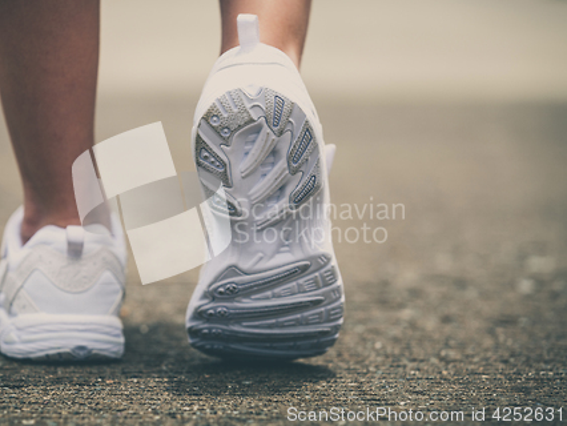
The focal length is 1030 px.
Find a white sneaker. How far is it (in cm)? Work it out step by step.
Position in the image: (264, 209)
Endpoints: (250, 15), (274, 356)
Size in pixels = √((274 - 250)² + (356 - 15)²) = 342 px
True size ≈ 21.5 cm
Depth = focal length × true size / size in pixels = 1030 × 21.5 / 342 = 64.8 cm
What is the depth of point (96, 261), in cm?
71.0
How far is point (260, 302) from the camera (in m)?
0.656
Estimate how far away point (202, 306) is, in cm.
65.8
